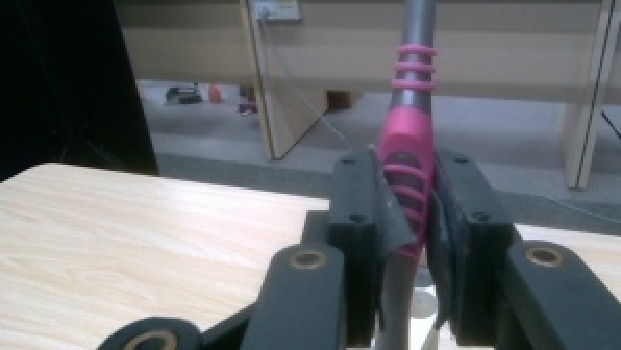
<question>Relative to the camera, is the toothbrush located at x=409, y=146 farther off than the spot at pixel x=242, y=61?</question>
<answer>No</answer>
